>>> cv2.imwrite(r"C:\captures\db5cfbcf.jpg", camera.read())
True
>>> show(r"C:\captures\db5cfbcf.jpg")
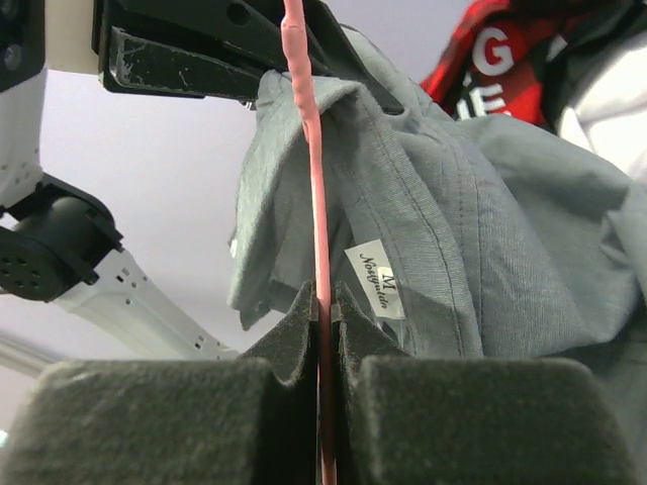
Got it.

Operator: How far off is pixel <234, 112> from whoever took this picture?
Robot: about 67.5 centimetres
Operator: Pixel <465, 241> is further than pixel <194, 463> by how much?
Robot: about 14.3 centimetres
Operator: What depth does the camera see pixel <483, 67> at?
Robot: about 30.9 centimetres
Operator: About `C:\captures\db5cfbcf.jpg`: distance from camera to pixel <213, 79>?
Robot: about 17.9 centimetres
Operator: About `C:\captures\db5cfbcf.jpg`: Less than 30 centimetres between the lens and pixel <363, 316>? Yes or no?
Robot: yes
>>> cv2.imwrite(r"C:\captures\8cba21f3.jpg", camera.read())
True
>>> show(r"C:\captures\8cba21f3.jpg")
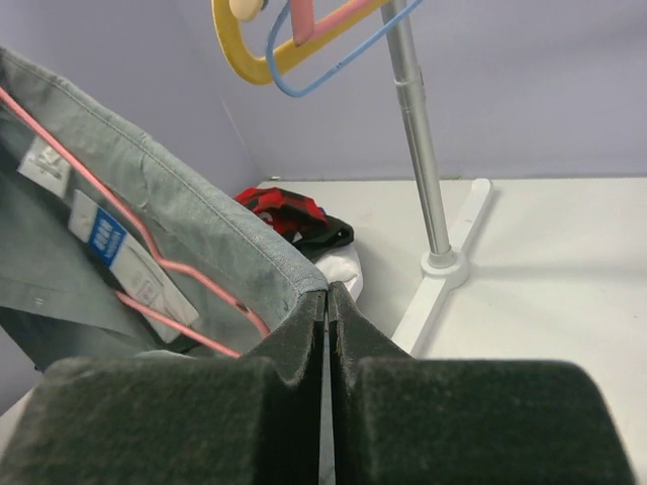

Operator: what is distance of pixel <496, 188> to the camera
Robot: about 61.9 centimetres
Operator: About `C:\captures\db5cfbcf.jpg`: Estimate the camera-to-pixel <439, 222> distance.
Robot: about 15.4 centimetres
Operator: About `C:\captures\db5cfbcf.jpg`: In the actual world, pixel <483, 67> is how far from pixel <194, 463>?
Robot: about 34.7 centimetres
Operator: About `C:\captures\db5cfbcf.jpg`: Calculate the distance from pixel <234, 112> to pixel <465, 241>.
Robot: about 59.6 centimetres
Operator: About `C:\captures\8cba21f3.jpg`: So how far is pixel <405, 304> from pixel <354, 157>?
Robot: about 42.3 centimetres
